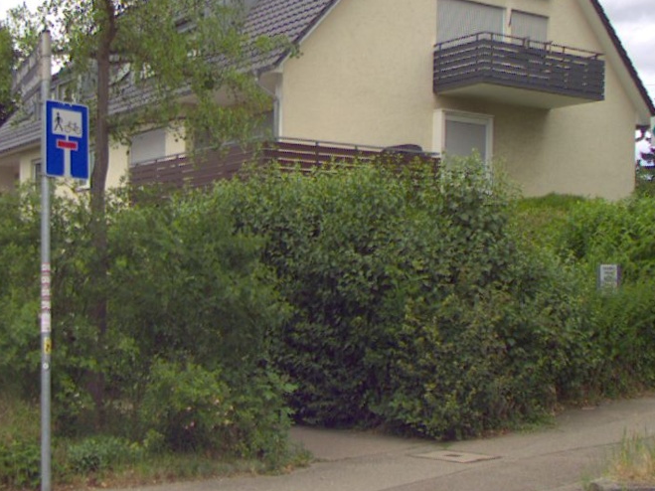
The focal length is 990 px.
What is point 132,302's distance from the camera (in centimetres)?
1064

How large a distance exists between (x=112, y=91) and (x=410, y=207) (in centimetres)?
353

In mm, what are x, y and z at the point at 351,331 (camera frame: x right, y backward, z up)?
(250, -11857, -975)

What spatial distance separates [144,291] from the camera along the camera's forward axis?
993cm

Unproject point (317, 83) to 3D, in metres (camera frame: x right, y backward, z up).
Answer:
(-0.29, -22.34, 3.43)

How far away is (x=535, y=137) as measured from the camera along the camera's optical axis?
26768mm

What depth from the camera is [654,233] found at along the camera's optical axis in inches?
563

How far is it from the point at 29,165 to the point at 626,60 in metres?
19.0

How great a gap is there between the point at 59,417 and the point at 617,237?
901 centimetres

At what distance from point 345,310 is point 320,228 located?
75.8 inches

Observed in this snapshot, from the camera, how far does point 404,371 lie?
11217mm

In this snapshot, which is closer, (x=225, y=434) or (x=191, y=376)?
(x=191, y=376)

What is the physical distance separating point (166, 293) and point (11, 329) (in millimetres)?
1605

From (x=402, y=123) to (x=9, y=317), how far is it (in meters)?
16.2

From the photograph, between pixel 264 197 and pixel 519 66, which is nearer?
pixel 264 197

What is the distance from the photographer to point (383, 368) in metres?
11.5

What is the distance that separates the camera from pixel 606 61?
85.2 feet

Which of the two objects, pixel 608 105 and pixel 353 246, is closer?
pixel 353 246

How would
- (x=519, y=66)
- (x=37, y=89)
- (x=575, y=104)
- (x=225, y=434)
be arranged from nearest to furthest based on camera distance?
(x=37, y=89), (x=225, y=434), (x=519, y=66), (x=575, y=104)

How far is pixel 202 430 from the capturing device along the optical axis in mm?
9123

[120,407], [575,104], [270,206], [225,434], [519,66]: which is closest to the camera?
[225,434]

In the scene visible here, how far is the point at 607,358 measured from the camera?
40.8ft

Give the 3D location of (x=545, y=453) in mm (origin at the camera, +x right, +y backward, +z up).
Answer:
(1955, -9676, -1861)
